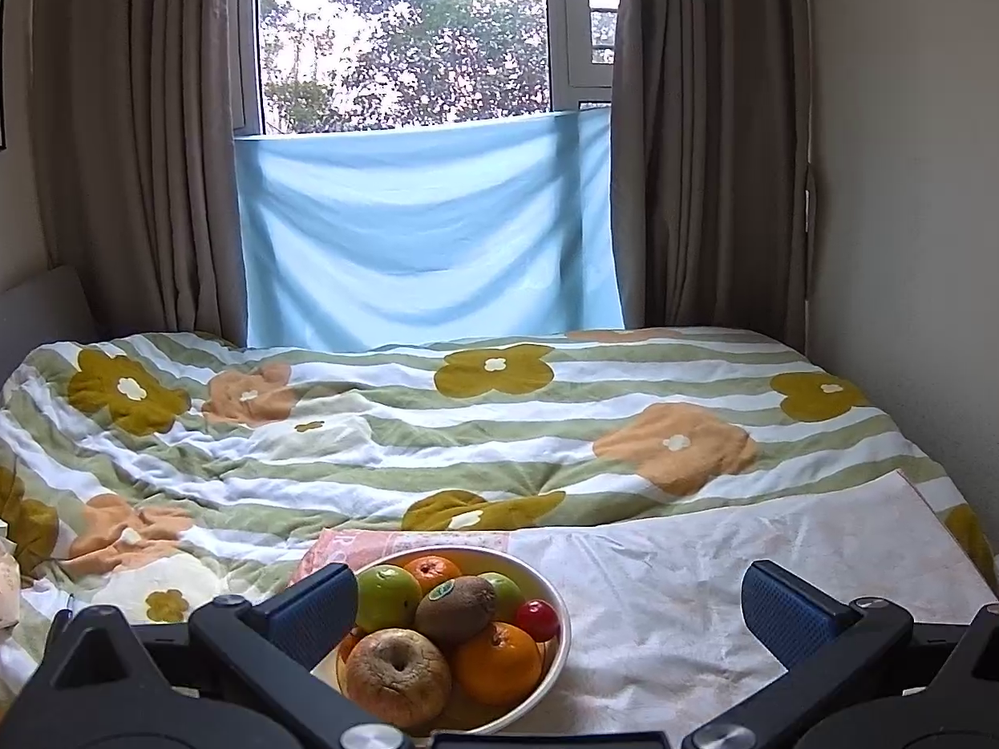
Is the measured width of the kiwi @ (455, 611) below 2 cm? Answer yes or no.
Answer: no
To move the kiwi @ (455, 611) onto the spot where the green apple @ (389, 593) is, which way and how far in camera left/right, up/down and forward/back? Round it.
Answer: left by 5 cm, then up by 0 cm, then forward by 2 cm
